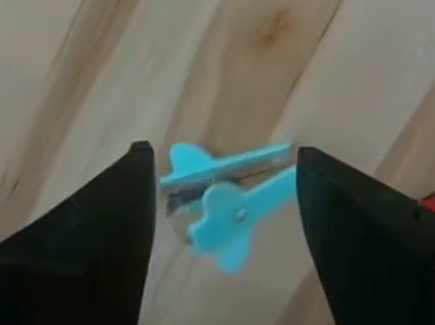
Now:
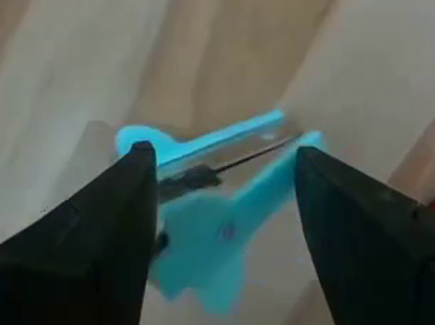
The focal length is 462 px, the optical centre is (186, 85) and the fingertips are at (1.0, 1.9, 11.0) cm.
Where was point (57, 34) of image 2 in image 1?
[116, 94]
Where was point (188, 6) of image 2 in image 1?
[202, 75]
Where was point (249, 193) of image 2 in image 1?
[258, 192]
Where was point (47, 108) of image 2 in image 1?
[107, 144]
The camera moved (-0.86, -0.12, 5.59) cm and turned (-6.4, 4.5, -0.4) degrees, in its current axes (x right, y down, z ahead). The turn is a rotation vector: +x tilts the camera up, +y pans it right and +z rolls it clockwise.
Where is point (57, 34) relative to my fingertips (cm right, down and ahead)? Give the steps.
In image 1: (116, 94)
Lens distortion: small, but the point shifts too little to triangulate reliably
Estimated depth ≈ 11.4 cm
Right of the camera = (x - centre x) × depth / focal length = (57 - 186) × 11.4 / 462 = -3.2 cm
Down from the camera = (y - centre y) × depth / focal length = (34 - 85) × 11.4 / 462 = -1.3 cm
Offset = (right, down, depth) - fingertips = (-3.2, -1.3, 11.4) - (1.0, 1.9, 11.0) = (-4.2, -3.2, 0.4) cm
Between the fingers? no
